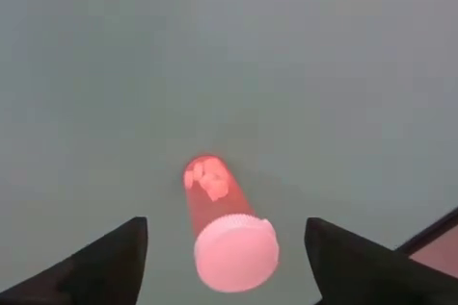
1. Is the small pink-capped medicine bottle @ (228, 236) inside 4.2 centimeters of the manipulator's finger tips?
Yes.
